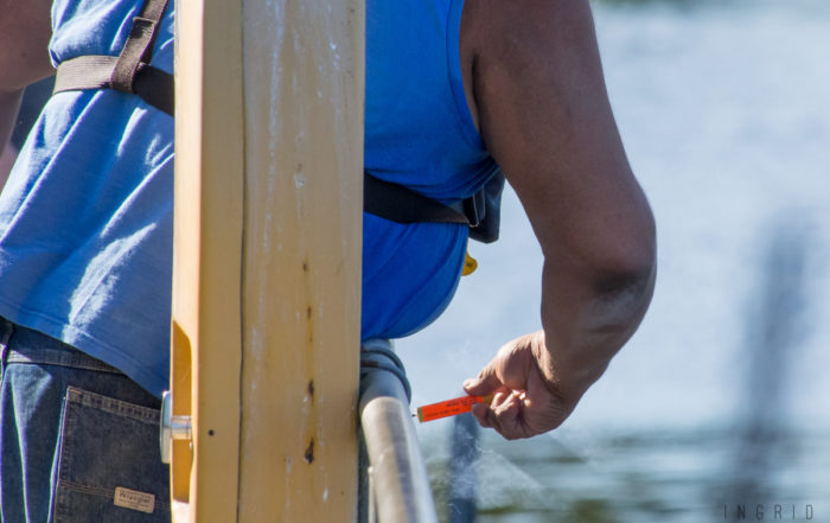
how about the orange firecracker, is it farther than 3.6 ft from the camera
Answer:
yes
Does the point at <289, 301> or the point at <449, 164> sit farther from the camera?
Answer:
the point at <449, 164>
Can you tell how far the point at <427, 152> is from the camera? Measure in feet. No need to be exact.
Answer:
5 ft
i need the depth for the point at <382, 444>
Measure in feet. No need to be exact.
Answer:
3 ft
